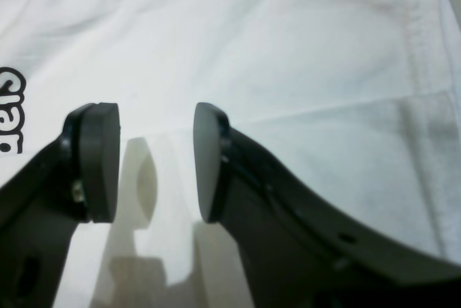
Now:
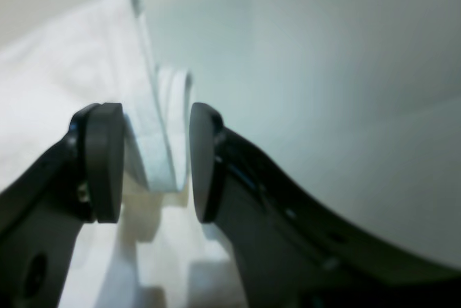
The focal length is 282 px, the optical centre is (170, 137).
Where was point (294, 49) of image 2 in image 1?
out of view
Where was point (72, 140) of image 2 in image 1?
on the gripper
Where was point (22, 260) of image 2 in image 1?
on the gripper
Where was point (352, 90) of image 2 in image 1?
out of view
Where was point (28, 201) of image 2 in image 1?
on the gripper
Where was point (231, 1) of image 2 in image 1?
out of view
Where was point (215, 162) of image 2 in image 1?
on the gripper
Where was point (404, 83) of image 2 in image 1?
out of view
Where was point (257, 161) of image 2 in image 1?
on the gripper
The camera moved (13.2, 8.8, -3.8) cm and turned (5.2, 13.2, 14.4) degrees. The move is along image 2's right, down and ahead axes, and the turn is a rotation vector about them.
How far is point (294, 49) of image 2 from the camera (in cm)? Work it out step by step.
Match in image 1: out of view, so can't triangulate
Estimated depth: about 18.3 cm
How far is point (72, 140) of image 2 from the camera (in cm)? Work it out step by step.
Match in image 1: it moves with the camera, so can't triangulate
Estimated depth: about 8.7 cm
